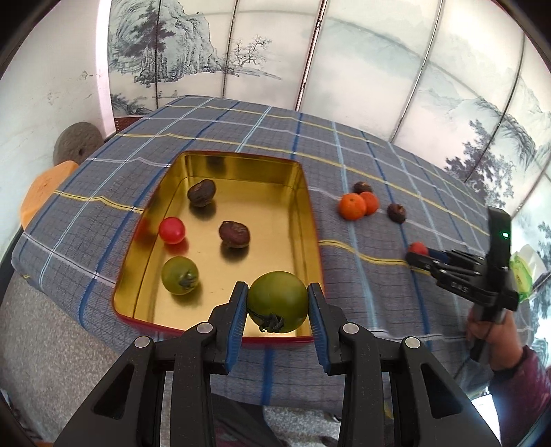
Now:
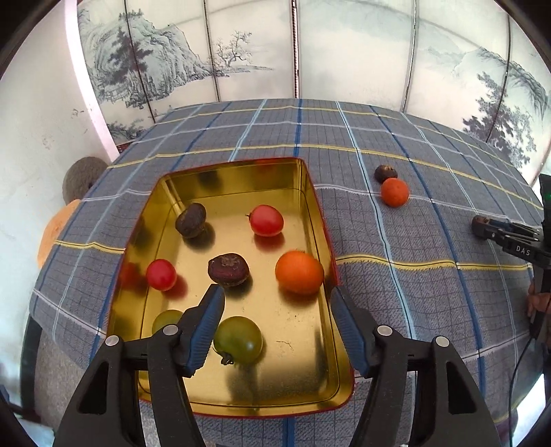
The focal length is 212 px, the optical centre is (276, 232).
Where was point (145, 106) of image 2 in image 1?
[152, 85]
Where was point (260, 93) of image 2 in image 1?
[263, 98]
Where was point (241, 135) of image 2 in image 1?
[247, 134]
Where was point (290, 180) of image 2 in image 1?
[285, 178]
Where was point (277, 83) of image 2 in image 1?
[282, 93]
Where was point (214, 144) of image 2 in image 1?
[222, 136]
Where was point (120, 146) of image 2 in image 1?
[117, 119]
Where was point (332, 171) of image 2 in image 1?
[319, 178]
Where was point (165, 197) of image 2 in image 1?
[179, 170]
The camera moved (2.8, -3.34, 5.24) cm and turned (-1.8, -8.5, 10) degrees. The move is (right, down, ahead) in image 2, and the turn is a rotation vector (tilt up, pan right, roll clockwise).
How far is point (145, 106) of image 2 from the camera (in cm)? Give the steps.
In image 1: (152, 85)
Lens distortion: too large to triangulate
Estimated depth ≈ 99.7 cm
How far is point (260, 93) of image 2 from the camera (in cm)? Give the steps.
In image 1: (263, 98)
Lens distortion: too large to triangulate
Estimated depth ≈ 85.5 cm
